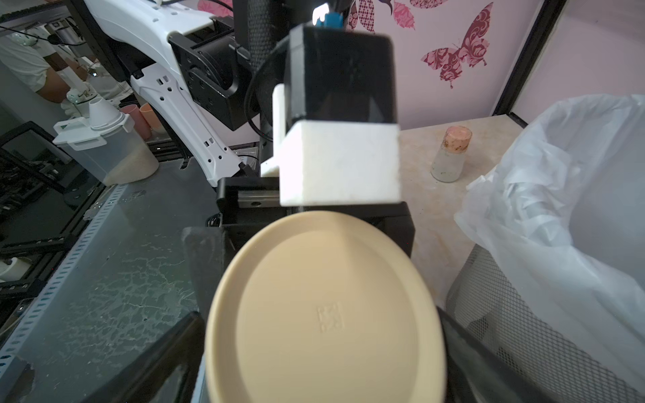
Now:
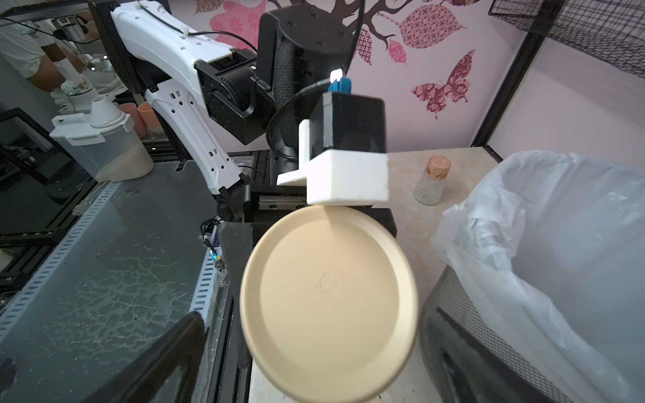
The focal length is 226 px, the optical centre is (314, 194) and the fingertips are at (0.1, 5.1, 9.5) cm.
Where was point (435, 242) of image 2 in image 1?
[461, 220]
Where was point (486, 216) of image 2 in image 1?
[529, 179]
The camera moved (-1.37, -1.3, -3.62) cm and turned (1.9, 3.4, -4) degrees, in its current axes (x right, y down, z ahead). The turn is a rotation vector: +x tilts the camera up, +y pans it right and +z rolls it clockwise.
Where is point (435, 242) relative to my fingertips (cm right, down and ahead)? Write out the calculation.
Match in image 1: (461, 220)
Lens distortion: small
With the camera's turn undone = (461, 220) rotated by (-1.9, -3.4, 4) degrees = (441, 236)
Disparity in x = 441 - 435 = 6 px, too small to triangulate
Depth ~ 29.0 cm
Right of the camera ~ 15.6 cm
Down from the camera ~ 5.9 cm
From the fingertips = (right, down, depth) - fingertips = (15.6, 5.9, 29.0) - (0.1, 5.1, 9.5) = (15.5, 0.8, 19.5) cm
Would the fingertips close on that exact spot? no
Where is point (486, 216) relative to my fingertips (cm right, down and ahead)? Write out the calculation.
Match in image 1: (529, 179)
Lens distortion: small
With the camera's turn undone = (529, 179) rotated by (-1.9, -3.4, 4) degrees = (505, 201)
Disparity in x = 505 - 486 = 19 px
Pixels from centre = 505 - 314 = 191 px
Depth = (focal length * move right - pixels from centre * move ahead) / disparity = (226 * (-1.37) - 191 * (-3.62)) / 19 = (-309.62 - (-691.42)) / 19 = 381.8 / 19 = 20.1 cm
Right of the camera = (x - centre x) * depth / focal length = (486 - 314) * 20.1 / 226 = 15.3 cm
Down from the camera = (y - centre y) * depth / focal length = (216 - 194) * 20.1 / 226 = 2.0 cm
From the fingertips = (right, down, depth) - fingertips = (15.3, 2.0, 20.1) - (0.1, 5.1, 9.5) = (15.2, -3.1, 10.6) cm
Would the fingertips close on that exact spot? no
